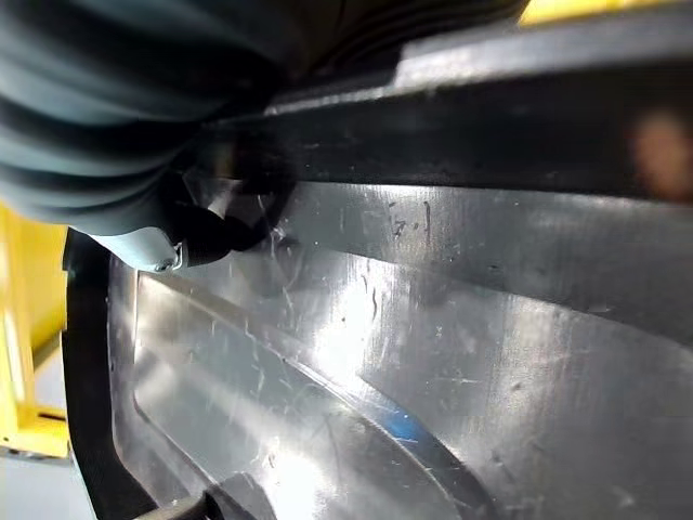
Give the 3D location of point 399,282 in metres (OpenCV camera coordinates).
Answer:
(0.015, 0.001, 0.074)

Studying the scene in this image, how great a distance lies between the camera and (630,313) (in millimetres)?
49

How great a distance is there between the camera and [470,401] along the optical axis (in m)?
0.06

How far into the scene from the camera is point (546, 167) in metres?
0.05

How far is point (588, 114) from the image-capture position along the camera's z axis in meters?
0.04

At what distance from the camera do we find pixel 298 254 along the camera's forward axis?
9.7 centimetres

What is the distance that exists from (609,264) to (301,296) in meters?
0.07

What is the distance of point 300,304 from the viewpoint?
0.10 meters

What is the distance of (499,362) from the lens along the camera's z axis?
60 millimetres

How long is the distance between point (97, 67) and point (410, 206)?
0.183 feet

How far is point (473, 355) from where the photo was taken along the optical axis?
0.06 m

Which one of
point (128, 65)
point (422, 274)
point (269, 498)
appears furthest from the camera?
point (269, 498)

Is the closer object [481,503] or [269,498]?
[481,503]

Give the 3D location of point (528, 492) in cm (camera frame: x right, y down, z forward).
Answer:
(3.4, 3.7, 5.8)

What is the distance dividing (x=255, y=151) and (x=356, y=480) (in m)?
0.08

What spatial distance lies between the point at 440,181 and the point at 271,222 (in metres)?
0.06

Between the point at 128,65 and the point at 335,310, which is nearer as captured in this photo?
the point at 128,65

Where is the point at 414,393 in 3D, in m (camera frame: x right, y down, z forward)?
(0.018, 0.025, 0.072)

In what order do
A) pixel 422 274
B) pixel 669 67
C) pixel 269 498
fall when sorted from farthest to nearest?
pixel 269 498
pixel 422 274
pixel 669 67

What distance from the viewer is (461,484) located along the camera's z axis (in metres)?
0.07

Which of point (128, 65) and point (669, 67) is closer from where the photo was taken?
point (669, 67)

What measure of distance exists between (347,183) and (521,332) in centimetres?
4.9
